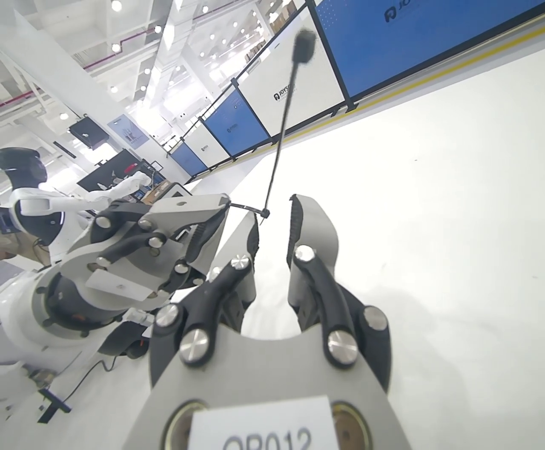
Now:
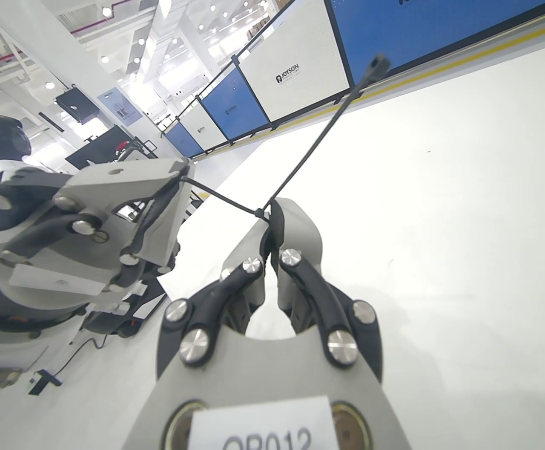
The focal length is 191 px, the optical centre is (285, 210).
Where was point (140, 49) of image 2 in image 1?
[146, 78]
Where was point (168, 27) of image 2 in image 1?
[172, 56]
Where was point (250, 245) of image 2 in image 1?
moved
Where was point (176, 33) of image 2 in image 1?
[179, 62]
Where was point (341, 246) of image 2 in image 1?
[344, 253]
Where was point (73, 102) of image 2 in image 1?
[85, 130]
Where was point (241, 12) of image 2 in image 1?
[239, 38]
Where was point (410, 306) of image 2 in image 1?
[414, 310]
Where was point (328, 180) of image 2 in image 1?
[328, 190]
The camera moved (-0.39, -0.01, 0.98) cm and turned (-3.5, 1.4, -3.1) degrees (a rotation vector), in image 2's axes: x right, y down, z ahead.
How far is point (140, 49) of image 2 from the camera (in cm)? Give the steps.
Same point in image 1: (146, 78)
Lens distortion: small
Without the rotation = (146, 78) rotated by (3.5, -1.4, 3.1) degrees = (140, 49)
Parallax in x = 140 - 140 = 0 px, too small to triangulate
Depth by eye: about 403.0 cm
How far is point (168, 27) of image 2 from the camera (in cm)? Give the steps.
Same point in image 1: (172, 56)
Lens distortion: small
Without the rotation = (172, 56) rotated by (3.5, -1.4, 3.1) degrees = (169, 27)
Parallax in x = 169 - 168 = 1 px, too small to triangulate
Depth by eye: about 388.2 cm
